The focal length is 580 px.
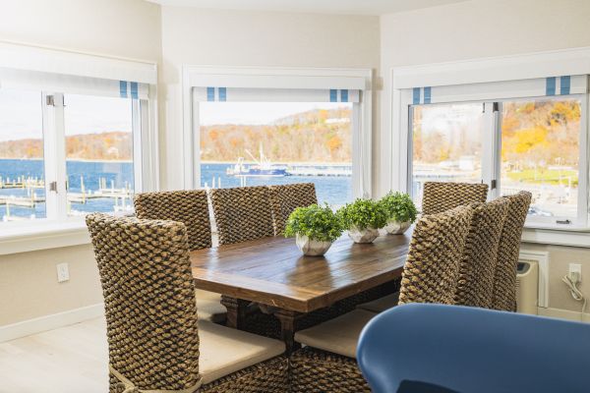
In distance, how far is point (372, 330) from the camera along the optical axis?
86 cm

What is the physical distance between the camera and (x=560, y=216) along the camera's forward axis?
165 inches

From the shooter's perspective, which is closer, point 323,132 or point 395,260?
point 395,260

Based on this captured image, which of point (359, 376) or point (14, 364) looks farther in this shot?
point (14, 364)

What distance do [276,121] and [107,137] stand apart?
1.39m

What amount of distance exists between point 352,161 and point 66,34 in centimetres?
246

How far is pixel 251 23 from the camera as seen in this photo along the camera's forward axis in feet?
15.1

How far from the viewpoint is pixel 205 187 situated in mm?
4781

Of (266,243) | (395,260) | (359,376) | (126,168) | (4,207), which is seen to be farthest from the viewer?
(126,168)

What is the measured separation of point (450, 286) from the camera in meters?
2.06

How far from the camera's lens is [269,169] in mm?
4988

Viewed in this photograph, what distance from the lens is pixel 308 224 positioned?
2645mm

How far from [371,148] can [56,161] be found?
2488mm

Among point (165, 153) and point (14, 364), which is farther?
point (165, 153)

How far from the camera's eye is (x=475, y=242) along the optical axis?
237 centimetres

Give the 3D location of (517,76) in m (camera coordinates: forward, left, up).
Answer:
(4.17, -1.61, 0.87)

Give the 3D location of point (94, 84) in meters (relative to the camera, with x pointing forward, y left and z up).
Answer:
(4.12, 1.43, 0.80)

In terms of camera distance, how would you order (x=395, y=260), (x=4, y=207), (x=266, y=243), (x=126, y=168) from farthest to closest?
(x=126, y=168) → (x=4, y=207) → (x=266, y=243) → (x=395, y=260)

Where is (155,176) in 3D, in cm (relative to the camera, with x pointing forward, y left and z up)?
(455, 110, 16)

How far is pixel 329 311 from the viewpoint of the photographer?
11.5 feet

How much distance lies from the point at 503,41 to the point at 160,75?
2615mm

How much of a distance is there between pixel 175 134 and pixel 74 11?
1.16 metres

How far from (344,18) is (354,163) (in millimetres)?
1215
